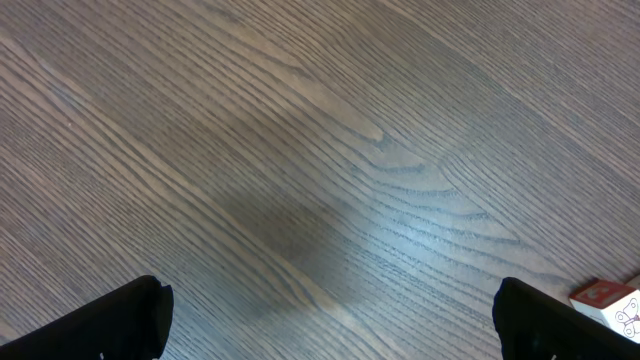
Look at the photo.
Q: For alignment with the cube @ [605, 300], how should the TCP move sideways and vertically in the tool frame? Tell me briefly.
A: About 0.20 meters to the right and 0.10 meters down.
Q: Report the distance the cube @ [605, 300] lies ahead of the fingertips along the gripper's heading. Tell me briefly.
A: 0.09 meters in the pointing direction.
